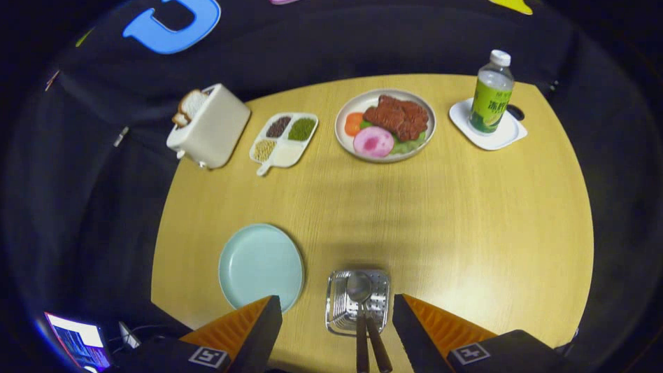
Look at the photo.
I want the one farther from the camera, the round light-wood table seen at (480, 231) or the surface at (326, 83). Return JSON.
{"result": "surface at (326, 83)"}

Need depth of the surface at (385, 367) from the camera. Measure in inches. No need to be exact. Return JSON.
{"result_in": 5}

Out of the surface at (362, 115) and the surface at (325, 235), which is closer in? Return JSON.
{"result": "surface at (325, 235)"}

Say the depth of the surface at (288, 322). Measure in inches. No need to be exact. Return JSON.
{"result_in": 14}

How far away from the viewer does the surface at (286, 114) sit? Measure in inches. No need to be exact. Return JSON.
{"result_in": 23}

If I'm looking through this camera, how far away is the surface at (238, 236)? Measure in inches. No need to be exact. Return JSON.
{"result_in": 18}

